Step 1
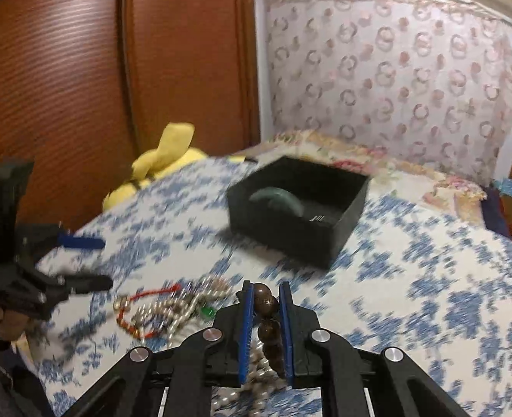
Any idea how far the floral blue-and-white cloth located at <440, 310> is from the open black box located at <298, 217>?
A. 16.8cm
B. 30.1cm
A
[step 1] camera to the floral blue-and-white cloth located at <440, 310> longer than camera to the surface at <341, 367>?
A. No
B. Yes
B
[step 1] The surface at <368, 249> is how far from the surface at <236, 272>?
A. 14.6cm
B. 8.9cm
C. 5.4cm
A
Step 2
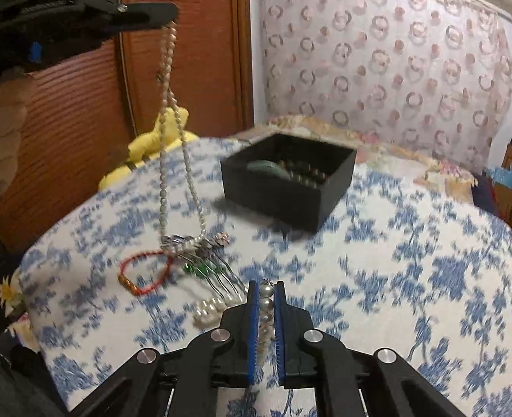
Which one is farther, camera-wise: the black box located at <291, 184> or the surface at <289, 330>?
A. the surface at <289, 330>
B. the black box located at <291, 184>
B
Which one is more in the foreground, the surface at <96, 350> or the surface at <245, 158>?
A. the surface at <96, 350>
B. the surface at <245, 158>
A
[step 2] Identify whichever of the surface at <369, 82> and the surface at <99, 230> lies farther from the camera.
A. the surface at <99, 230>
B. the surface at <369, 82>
B
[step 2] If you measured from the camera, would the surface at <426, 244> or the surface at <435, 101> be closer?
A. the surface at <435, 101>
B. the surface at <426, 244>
B
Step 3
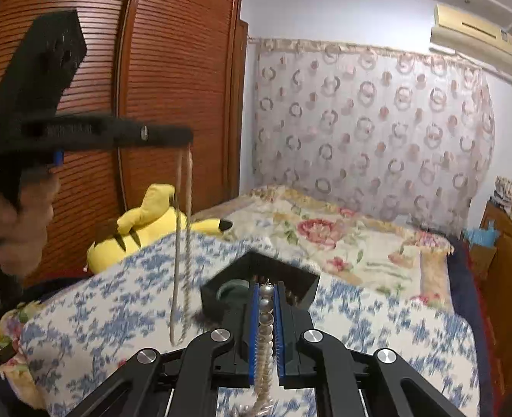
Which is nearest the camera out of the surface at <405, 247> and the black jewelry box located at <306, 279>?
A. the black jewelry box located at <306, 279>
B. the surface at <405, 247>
A
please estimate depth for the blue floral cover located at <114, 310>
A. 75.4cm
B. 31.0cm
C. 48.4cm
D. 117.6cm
B
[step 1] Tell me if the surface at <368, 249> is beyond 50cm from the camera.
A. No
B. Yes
A
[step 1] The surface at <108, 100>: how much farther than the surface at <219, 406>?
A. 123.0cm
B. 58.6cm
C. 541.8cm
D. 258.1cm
B
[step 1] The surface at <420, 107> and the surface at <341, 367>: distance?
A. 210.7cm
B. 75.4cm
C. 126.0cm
A
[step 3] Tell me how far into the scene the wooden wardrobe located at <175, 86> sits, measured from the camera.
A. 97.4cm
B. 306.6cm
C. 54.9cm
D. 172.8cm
A
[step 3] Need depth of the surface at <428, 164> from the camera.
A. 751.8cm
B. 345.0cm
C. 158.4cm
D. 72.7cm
C
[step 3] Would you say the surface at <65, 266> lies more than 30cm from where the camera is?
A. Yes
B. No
A
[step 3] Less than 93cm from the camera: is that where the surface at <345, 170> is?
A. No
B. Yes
A
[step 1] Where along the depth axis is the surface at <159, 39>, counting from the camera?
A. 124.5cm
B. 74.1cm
B
